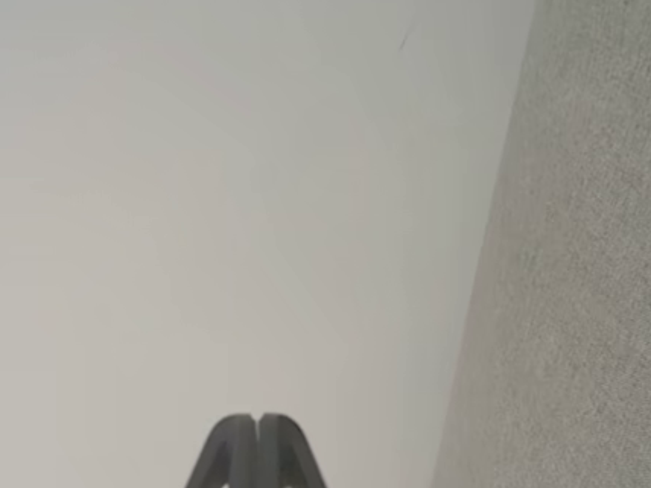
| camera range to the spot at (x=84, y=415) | 546 mm. |
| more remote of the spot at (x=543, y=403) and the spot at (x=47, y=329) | The spot at (x=47, y=329). |
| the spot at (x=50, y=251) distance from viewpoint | 506 mm. |
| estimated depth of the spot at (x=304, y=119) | 511 mm. |
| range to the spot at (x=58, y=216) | 500 mm. |
